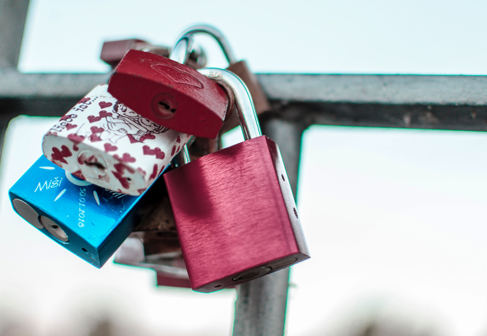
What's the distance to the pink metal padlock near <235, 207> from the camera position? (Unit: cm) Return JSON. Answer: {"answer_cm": 12.5}
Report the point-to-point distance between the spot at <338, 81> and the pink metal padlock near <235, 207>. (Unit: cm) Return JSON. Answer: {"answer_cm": 6.8}
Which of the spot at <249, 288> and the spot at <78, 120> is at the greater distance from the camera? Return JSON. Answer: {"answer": "spot at <249, 288>"}
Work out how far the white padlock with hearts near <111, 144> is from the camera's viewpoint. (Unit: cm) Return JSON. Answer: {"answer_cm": 12.1}
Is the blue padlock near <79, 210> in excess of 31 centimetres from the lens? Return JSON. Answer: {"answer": false}
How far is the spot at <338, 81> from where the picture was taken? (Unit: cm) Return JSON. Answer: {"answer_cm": 15.8}
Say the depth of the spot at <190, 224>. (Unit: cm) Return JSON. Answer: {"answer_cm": 12.9}
